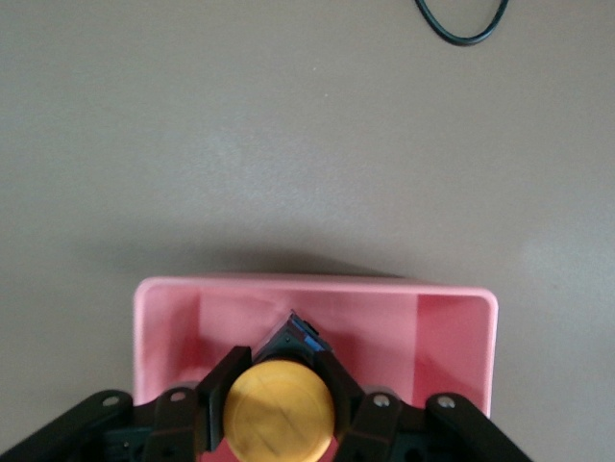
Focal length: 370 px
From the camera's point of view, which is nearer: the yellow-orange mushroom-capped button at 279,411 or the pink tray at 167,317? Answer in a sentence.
Of the yellow-orange mushroom-capped button at 279,411 and the pink tray at 167,317, the camera is closer to the yellow-orange mushroom-capped button.
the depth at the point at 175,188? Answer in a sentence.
Relative to the camera, the point at 175,188 sits at a depth of 21.1cm.
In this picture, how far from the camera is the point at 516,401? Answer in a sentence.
The depth of the point at 516,401 is 22.9cm.
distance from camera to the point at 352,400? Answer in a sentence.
The camera depth at the point at 352,400 is 11.4cm.
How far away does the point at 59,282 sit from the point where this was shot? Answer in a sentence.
The point at 59,282 sits 20.8cm from the camera.
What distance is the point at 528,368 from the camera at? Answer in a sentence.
Looking through the camera, the point at 528,368 is about 22.9cm away.
